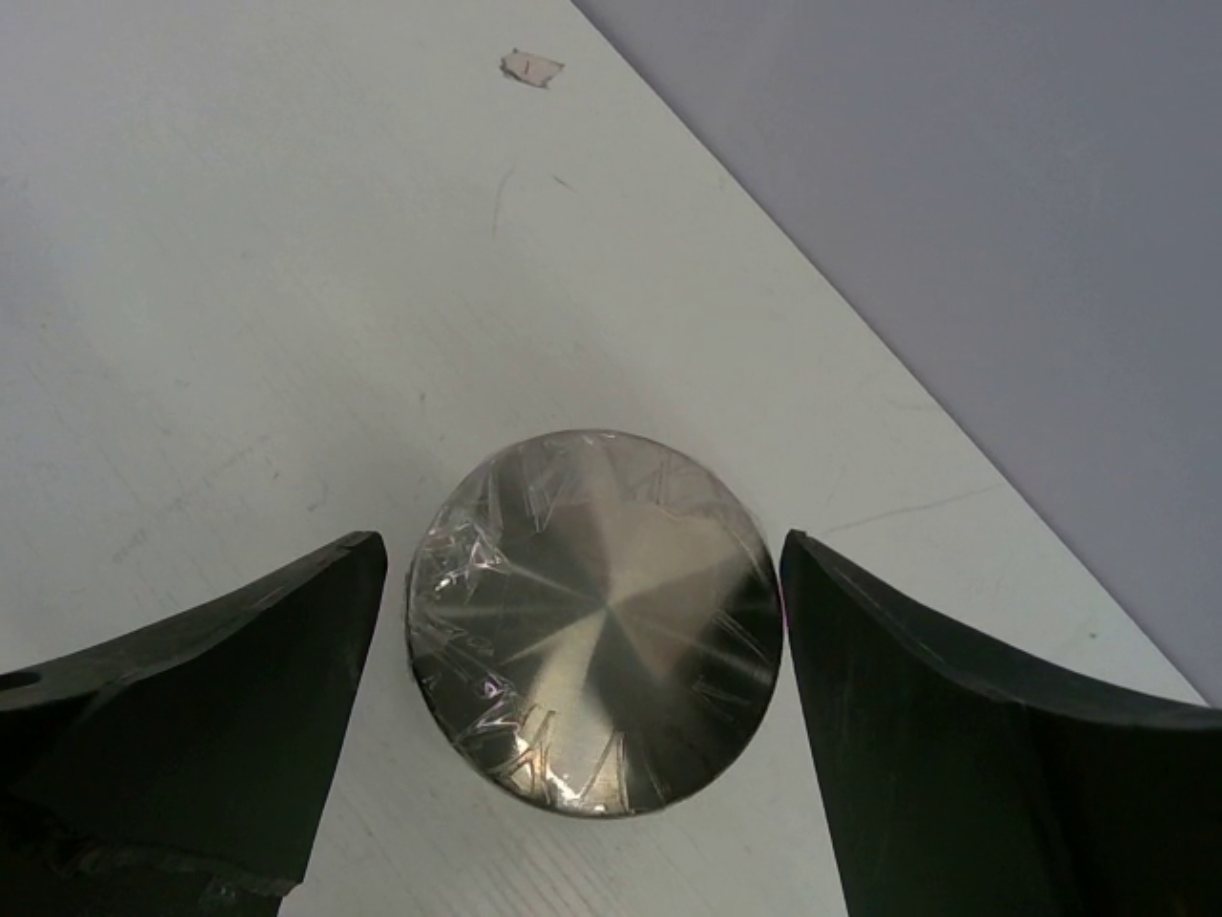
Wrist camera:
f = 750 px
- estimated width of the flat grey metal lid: 0.066 m.
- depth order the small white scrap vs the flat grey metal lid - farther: The small white scrap.
